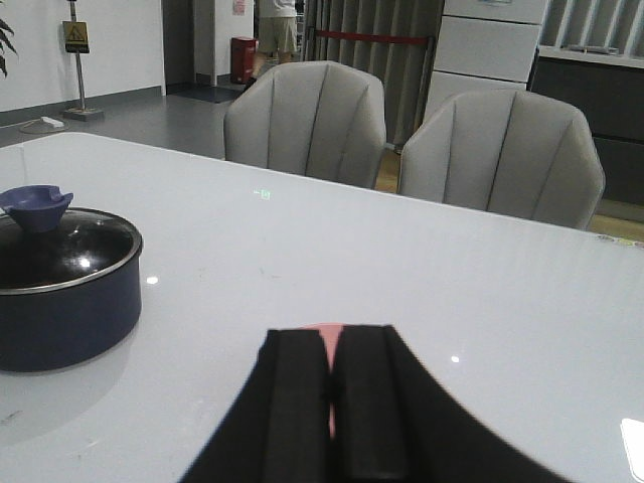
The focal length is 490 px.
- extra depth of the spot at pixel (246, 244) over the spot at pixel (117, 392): 28 centimetres
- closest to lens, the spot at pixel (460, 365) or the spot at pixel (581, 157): the spot at pixel (460, 365)
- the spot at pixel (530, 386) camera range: 48 centimetres
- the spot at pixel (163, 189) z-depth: 87 centimetres
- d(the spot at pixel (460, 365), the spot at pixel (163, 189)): 59 centimetres
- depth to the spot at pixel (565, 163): 119 centimetres
